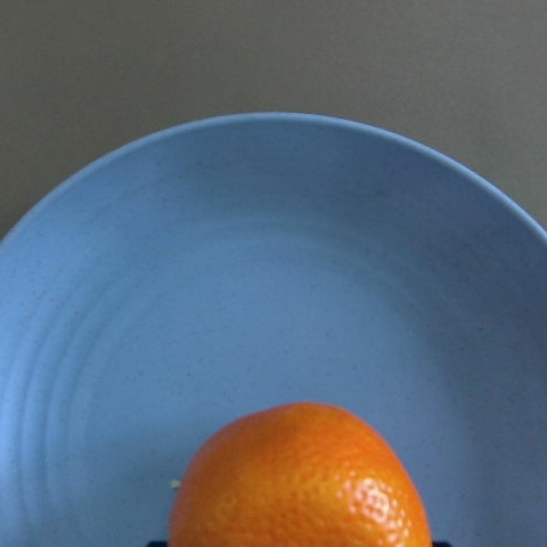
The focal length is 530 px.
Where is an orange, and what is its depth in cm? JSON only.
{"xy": [299, 473], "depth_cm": 12.4}
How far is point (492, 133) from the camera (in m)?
0.19
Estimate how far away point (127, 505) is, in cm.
19.3
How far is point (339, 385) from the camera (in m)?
0.19
